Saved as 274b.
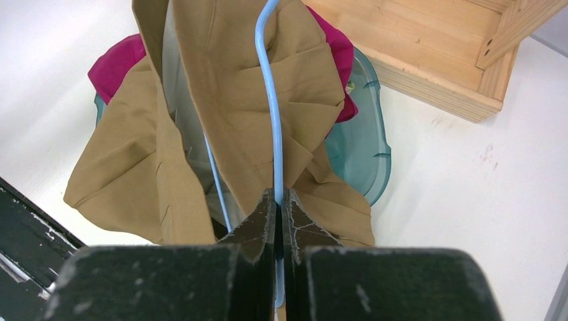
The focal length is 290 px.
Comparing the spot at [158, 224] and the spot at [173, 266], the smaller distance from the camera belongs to the spot at [173, 266].
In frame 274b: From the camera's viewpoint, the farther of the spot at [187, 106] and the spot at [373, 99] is the spot at [373, 99].
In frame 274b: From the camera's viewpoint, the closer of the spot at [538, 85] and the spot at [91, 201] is the spot at [91, 201].
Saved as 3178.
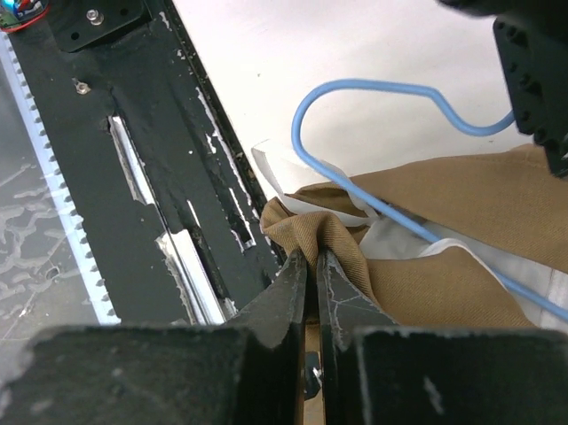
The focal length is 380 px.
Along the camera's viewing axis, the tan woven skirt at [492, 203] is 19.2 cm out.
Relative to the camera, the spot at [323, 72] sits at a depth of 27.2 cm.
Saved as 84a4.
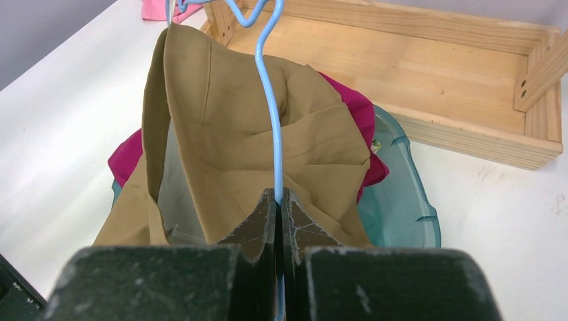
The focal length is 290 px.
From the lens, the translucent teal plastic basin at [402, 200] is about 33.1 cm away.
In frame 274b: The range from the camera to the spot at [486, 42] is 48.5 cm.
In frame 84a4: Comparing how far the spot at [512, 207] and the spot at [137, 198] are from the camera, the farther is the spot at [512, 207].
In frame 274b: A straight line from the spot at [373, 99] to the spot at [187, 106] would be 24.3 cm long.
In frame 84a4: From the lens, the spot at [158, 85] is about 25.4 cm away.
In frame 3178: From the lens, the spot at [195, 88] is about 28.4 cm away.
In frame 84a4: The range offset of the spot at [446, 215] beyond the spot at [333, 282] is 34.9 cm.
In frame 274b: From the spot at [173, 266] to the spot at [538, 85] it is 65.4 cm.
